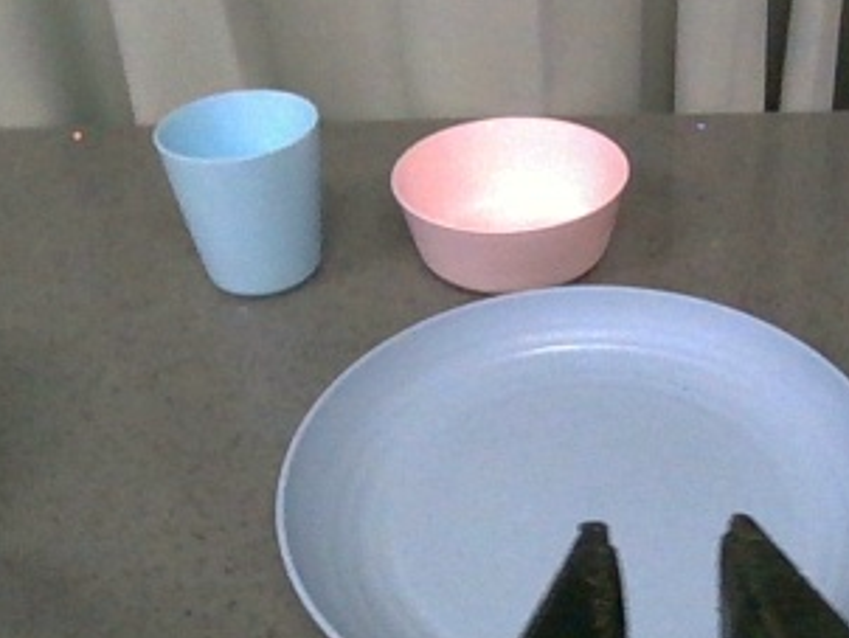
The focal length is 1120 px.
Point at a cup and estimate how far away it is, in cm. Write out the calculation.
Pixel: (257, 226)
Edge pixels: (235, 91), (243, 293)
Size in pixels = √((243 - 235)² + (293 - 91)²) = 202 px
Real size ≈ 10.1 cm
Distance from the camera = focal length · real size / size in pixels = 1120 · 10.1 / 202 = 56.0 cm
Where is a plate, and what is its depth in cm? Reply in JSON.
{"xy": [521, 417], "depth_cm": 45.8}
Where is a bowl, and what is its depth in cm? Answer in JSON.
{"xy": [507, 198], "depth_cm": 60.0}
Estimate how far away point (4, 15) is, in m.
0.675
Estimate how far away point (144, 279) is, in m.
0.564
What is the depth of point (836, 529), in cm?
39.7
